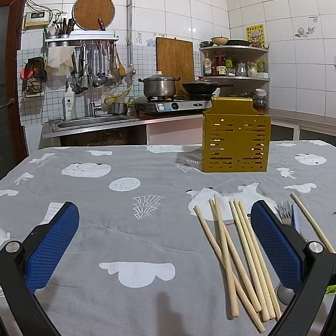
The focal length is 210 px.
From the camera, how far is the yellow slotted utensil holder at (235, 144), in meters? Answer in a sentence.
The yellow slotted utensil holder at (235, 144) lies at roughly 0.43 meters from the camera.
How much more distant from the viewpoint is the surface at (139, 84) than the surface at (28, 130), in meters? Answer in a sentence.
The camera's distance to the surface at (139, 84) is greater than its distance to the surface at (28, 130) by 0.37 meters.
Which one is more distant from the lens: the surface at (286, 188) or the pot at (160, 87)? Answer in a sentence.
Depth comparison of the surface at (286, 188) and the pot at (160, 87): the farther is the pot at (160, 87).
